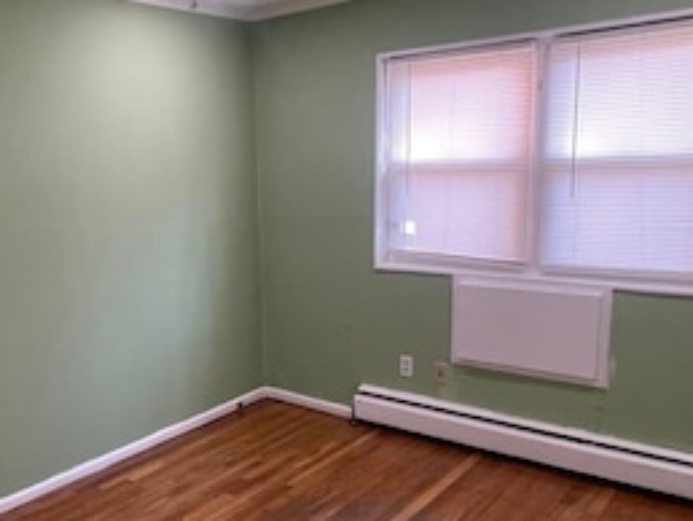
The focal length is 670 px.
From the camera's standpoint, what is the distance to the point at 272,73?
405 cm

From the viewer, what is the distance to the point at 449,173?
3.67 m

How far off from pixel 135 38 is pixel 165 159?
0.62 meters

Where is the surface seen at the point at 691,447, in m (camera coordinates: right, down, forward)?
(1.43, 0.82, 3.19)

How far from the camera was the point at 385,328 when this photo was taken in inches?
153

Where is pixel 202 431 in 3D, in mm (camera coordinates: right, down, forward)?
(-869, 1002, 3795)

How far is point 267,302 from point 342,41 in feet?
5.27

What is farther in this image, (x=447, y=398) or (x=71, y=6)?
(x=447, y=398)

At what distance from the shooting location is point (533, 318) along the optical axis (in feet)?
11.3

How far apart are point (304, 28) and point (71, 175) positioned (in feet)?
5.36

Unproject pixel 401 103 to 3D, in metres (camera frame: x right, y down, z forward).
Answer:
(0.24, -0.82, 3.75)

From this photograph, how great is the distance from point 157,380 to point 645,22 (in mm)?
2800

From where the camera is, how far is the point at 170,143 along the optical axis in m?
3.56

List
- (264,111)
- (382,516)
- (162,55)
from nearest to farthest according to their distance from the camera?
(382,516) → (162,55) → (264,111)

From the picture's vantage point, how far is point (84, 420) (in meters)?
3.16

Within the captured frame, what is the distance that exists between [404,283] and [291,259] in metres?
0.74

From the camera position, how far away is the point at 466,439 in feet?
11.9

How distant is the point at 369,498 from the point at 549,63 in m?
2.13

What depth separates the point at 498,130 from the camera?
3516mm

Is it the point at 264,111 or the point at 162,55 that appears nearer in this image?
the point at 162,55

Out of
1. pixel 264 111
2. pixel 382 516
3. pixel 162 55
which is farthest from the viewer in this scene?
pixel 264 111

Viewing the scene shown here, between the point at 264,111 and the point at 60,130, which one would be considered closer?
the point at 60,130

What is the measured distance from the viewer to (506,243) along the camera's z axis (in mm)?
3552
